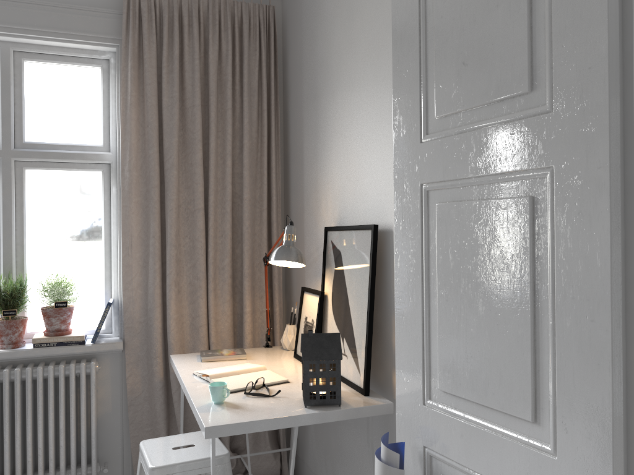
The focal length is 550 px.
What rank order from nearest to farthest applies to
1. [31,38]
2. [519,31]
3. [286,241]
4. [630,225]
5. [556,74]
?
[630,225], [556,74], [519,31], [286,241], [31,38]

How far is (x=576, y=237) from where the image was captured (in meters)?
1.09

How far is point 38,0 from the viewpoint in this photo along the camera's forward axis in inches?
108

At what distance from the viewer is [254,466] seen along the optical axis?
287 cm

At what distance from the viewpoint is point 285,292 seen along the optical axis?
3177 millimetres

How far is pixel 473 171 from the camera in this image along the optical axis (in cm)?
133

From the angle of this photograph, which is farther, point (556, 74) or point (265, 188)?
point (265, 188)

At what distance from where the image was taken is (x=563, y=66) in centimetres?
111

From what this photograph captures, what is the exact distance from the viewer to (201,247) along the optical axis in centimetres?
287

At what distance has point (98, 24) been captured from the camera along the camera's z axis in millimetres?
2820

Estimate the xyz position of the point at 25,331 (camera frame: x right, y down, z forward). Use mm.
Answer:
(-1489, 489, 2807)

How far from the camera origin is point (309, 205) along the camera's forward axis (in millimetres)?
2778

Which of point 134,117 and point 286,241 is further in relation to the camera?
point 134,117

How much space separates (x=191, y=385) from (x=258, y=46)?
1.86 meters

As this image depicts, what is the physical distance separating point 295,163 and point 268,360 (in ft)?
3.54

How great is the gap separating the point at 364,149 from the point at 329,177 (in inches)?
14.9

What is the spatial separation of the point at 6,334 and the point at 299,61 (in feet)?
6.54

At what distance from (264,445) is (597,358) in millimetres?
2195

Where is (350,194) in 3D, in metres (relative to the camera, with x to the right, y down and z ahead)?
(0.14, -0.17, 2.30)

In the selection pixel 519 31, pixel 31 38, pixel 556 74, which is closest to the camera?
pixel 556 74

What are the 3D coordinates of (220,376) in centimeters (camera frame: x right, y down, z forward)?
(-38, 56, 218)

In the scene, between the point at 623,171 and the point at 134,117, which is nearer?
the point at 623,171

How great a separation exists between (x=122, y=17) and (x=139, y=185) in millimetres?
884
